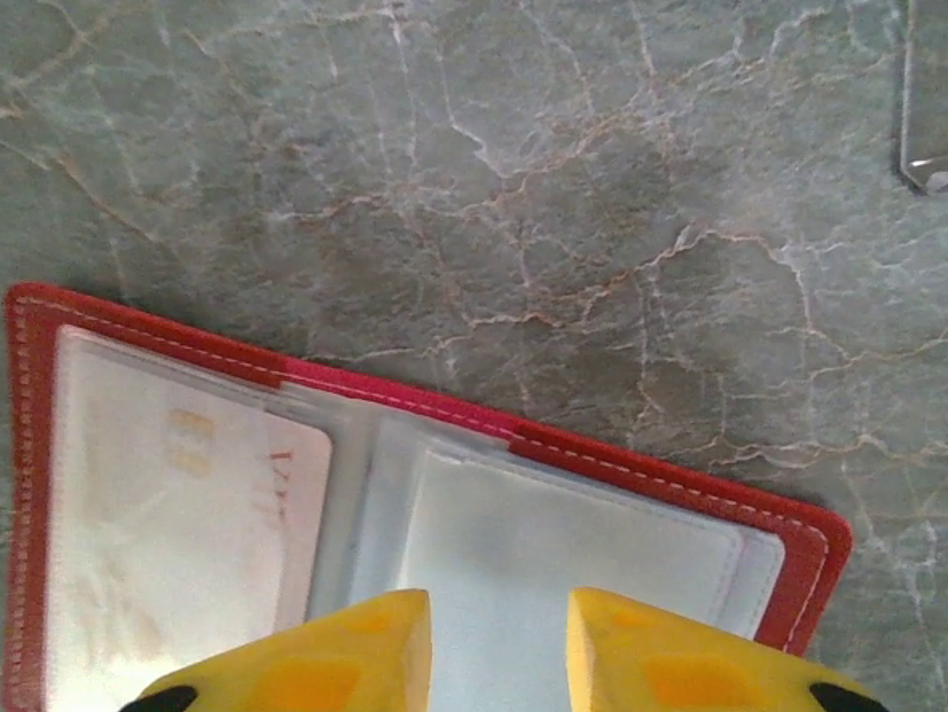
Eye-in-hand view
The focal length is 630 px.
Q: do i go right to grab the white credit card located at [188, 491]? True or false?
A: false
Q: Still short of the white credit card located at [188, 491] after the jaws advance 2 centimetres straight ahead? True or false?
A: true
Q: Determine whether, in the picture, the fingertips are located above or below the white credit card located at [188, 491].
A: below
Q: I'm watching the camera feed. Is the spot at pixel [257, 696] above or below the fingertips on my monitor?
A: below
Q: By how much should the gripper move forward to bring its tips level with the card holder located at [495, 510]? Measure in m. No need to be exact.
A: 0.02 metres
